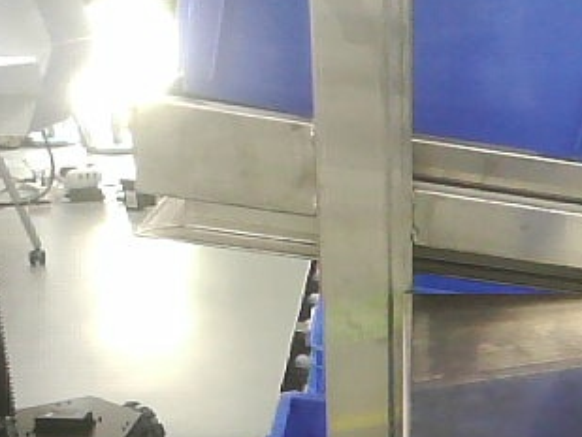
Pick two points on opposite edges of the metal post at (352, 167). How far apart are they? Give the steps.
Real size ≈ 6.1 cm
Endpoints: (317, 167), (409, 167)
Apparent size = 409 − 317 = 92 px
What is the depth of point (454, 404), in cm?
48.9
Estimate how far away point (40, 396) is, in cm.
226.4
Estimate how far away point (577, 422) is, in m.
0.470
